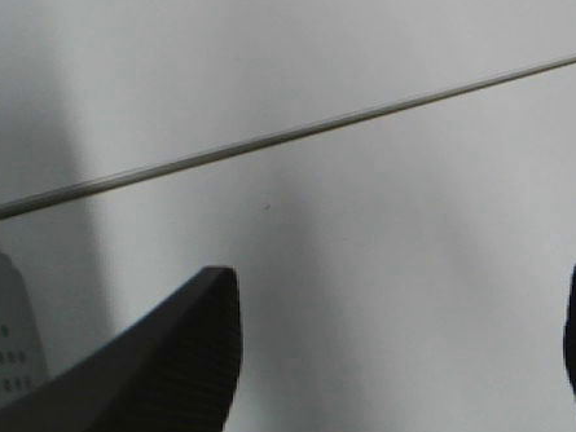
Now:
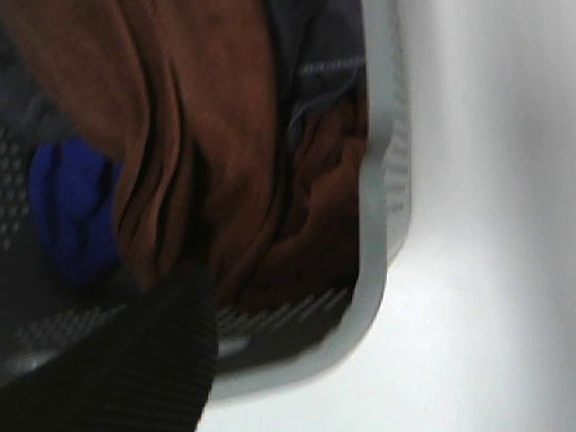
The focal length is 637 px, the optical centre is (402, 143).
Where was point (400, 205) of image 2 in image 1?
out of view
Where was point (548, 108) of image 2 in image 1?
out of view
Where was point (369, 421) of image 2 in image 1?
out of view
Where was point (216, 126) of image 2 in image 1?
out of view
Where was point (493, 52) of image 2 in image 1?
out of view
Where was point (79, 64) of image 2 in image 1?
out of view
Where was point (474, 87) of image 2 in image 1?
out of view
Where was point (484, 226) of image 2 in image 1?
out of view
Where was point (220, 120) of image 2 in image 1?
out of view
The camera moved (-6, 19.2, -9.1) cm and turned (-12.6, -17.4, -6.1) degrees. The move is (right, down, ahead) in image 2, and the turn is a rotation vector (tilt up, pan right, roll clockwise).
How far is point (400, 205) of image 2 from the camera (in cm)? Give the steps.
Match in image 1: out of view, so can't triangulate
Estimated depth ≈ 35.5 cm
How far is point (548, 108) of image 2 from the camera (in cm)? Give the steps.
Match in image 1: out of view, so can't triangulate
Estimated depth ≈ 41.3 cm
